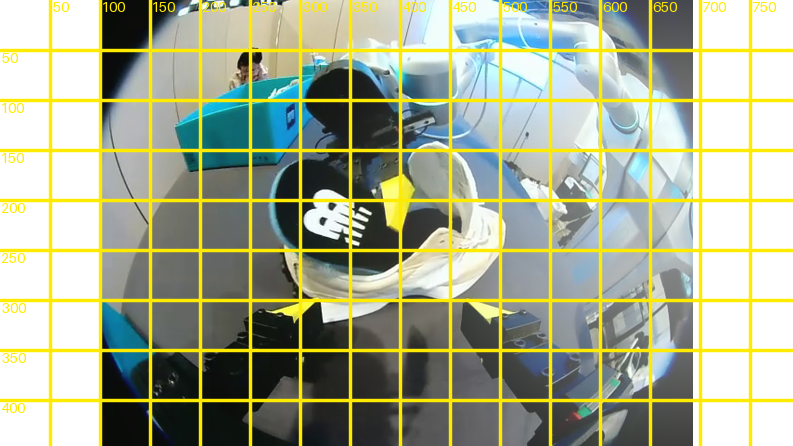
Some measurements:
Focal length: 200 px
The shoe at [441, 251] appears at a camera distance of 0.16 meters.
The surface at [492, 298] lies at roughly 0.24 meters from the camera.
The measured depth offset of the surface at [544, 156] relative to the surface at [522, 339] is 1.91 meters.
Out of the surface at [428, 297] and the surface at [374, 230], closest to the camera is the surface at [374, 230].
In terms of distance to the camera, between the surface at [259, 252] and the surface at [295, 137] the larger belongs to the surface at [295, 137].
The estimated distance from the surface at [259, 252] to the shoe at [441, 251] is 0.23 meters.
